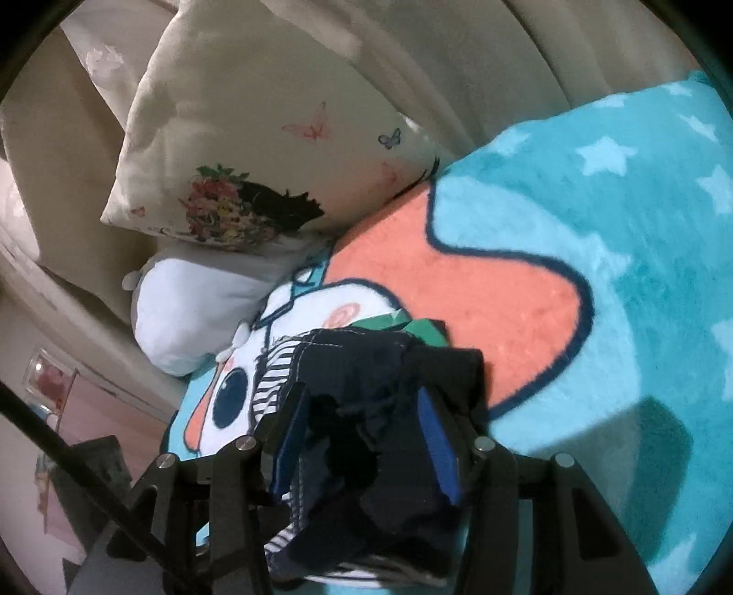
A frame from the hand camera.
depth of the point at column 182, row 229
283 millimetres
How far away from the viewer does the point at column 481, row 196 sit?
195 millimetres
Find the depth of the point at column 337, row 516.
113 millimetres
